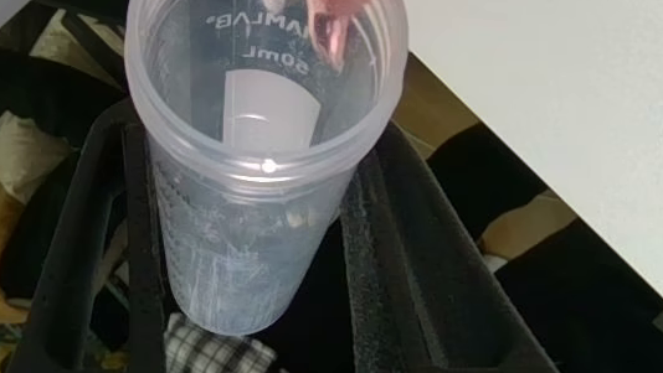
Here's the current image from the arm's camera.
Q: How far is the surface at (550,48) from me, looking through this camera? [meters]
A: Approximately 0.322 m
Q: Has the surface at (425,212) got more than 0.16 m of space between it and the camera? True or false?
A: False
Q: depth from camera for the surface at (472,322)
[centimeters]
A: Approximately 9.0 cm
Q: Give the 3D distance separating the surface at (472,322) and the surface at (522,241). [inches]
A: Approximately 43.6 in
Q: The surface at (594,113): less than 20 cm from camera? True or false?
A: False
